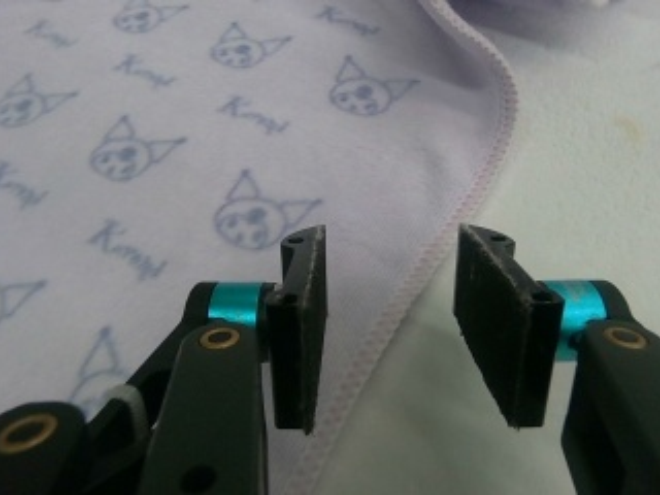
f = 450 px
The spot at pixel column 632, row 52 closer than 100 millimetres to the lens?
no
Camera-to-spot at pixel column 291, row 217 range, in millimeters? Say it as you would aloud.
one hundred sixteen millimetres
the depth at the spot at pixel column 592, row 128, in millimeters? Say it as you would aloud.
one hundred thirty-nine millimetres
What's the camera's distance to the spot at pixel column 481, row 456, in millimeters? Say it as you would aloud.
ninety-seven millimetres
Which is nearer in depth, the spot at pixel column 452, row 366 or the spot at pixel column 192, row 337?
the spot at pixel column 192, row 337
